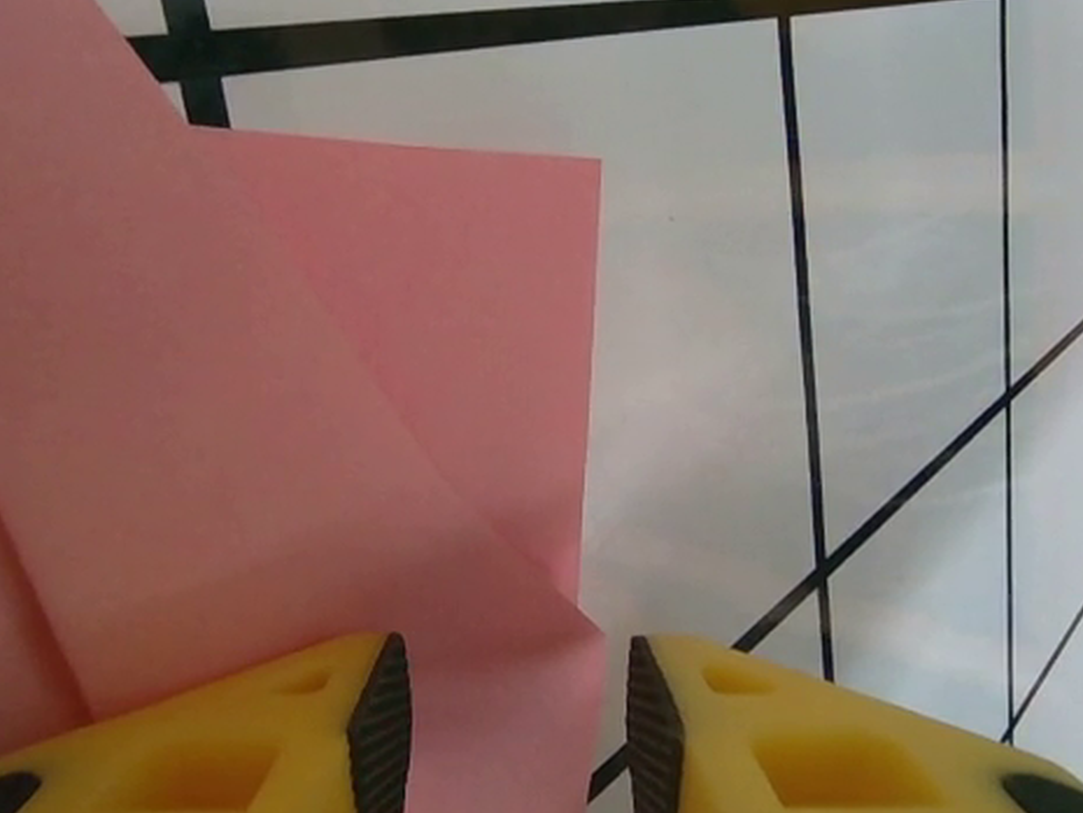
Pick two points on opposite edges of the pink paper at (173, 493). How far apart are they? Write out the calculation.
Real span ≈ 3.3 cm
Opposite edges: (40, 600), (351, 351)
Apparent span = √((351 − 40)² + (600 − 351)²) = 398 px
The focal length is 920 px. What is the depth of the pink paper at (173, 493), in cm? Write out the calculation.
Depth = focal length × real span ÷ apparent span = 920 × 3.3 ÷ 398 = 7.6 cm
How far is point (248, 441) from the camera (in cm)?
8.2
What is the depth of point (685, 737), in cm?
6.8
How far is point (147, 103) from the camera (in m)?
0.076
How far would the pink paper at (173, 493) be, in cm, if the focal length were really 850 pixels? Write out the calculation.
Depth = focal length × real span ÷ apparent span = 850 × 3.3 ÷ 398 = 7.0 cm
